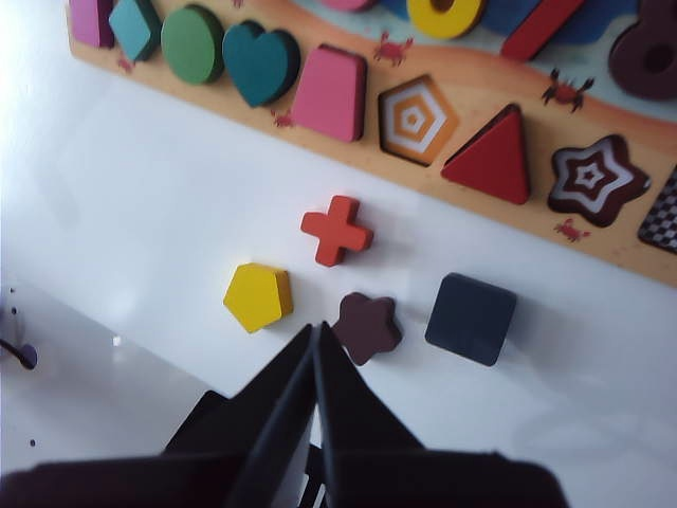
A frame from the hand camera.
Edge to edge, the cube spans 32 mm.
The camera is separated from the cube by 207 mm.
